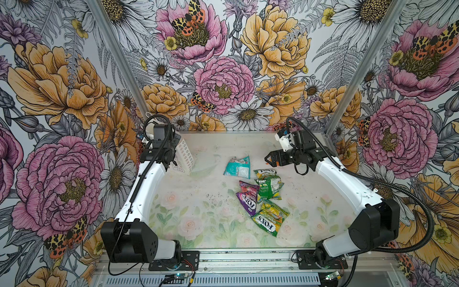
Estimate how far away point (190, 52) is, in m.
0.880
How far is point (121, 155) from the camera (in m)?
0.908
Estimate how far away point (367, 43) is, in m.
0.853
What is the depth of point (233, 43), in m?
0.855
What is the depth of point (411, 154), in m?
0.698
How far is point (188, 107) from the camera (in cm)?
112.9
